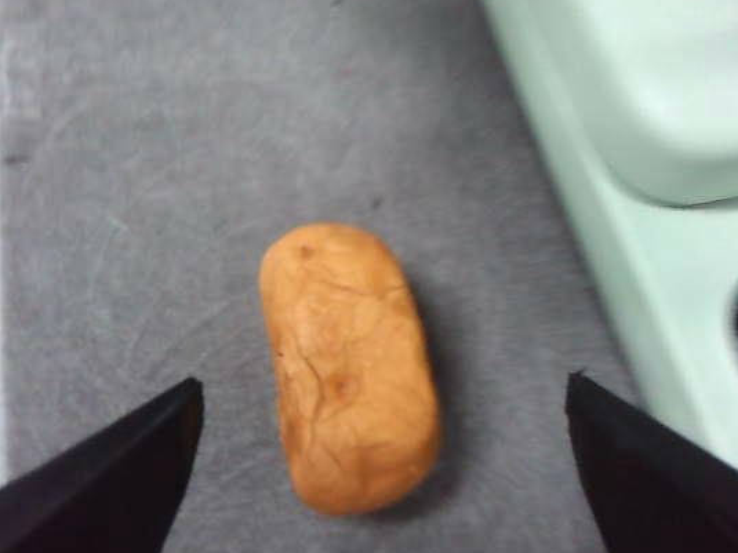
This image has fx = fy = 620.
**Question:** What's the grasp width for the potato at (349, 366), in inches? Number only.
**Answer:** 1.8

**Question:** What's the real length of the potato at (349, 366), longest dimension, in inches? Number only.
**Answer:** 3.6

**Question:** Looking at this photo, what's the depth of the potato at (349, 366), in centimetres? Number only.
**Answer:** 18.2

